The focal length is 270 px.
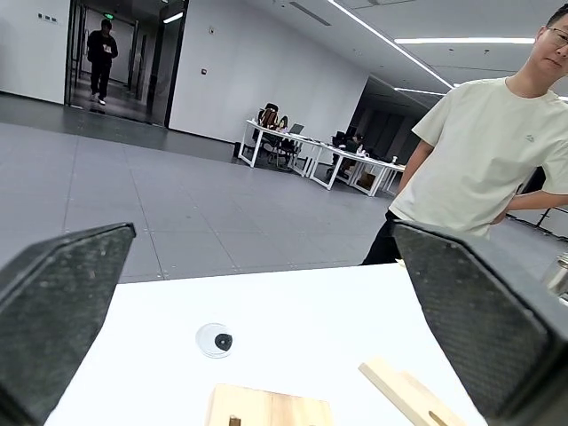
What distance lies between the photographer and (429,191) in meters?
1.040

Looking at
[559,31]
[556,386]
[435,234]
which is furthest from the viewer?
[559,31]

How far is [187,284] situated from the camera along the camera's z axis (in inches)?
18.49

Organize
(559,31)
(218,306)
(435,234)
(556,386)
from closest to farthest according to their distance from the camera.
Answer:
1. (556,386)
2. (435,234)
3. (218,306)
4. (559,31)

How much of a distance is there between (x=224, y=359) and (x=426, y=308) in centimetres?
34.3

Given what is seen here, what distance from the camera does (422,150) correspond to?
1103 mm

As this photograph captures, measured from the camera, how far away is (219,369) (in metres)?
0.346

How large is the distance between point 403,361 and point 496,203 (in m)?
0.807

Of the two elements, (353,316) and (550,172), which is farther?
(550,172)

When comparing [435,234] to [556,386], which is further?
[435,234]

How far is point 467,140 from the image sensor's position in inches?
37.61

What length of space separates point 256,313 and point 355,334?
18.9cm

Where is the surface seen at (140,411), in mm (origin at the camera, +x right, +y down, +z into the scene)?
(-144, 191, 275)

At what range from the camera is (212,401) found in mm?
297

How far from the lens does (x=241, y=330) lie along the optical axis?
0.416 metres

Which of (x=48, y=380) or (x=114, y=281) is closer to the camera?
(x=48, y=380)

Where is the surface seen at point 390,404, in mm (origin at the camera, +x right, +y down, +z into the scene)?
(154, 252, 378)

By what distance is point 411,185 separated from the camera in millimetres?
1105

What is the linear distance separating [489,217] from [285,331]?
3.130ft

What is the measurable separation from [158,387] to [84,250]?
0.996 ft

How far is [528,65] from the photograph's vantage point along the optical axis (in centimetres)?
84.6

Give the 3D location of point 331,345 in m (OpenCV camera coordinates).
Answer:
(0.083, 0.202, 0.448)

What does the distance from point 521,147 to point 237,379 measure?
1.104 m
